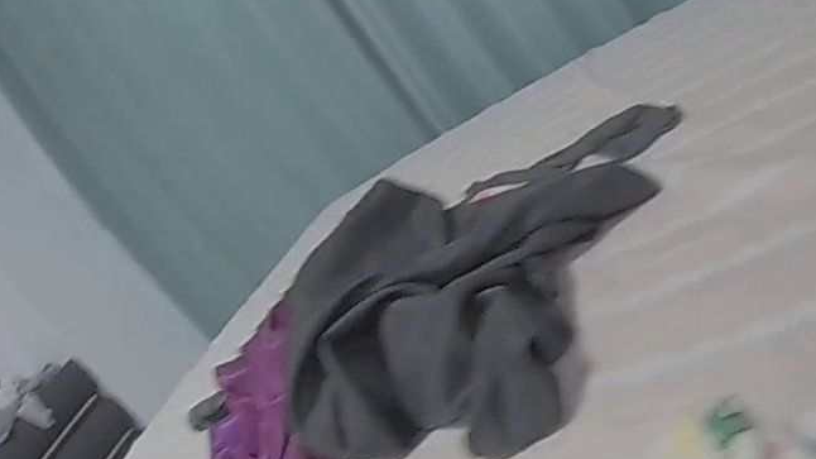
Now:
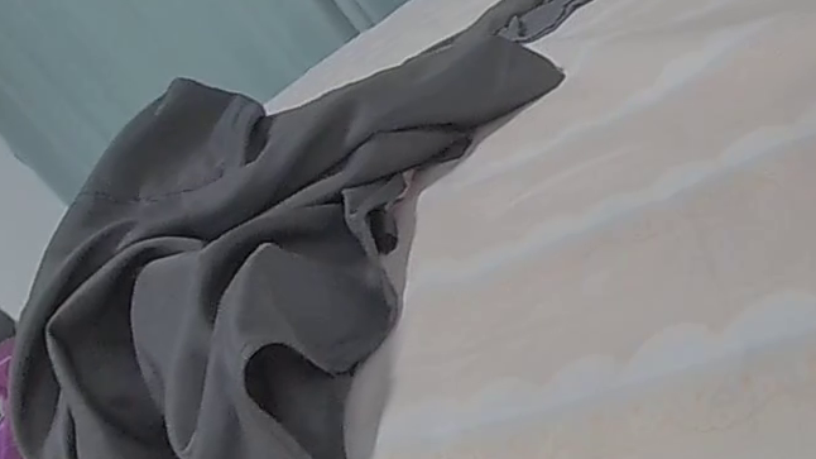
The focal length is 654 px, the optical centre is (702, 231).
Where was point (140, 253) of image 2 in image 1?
[390, 293]
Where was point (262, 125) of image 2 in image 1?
[448, 215]
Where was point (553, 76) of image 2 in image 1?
[654, 188]
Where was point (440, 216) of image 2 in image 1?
[592, 275]
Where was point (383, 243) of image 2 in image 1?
[553, 292]
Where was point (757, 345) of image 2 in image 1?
[794, 325]
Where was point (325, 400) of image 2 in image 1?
[551, 372]
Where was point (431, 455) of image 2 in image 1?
[624, 393]
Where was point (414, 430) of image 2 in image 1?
[609, 384]
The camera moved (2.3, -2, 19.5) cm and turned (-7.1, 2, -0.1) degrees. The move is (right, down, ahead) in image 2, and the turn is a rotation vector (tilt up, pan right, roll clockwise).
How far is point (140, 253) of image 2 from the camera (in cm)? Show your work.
Same point in image 1: (390, 293)
Lens distortion: too large to triangulate
Depth by eye ≈ 26.0 cm
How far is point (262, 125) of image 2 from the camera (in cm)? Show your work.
Same point in image 1: (448, 215)
Lens distortion: too large to triangulate
Depth by eye ≈ 35.5 cm
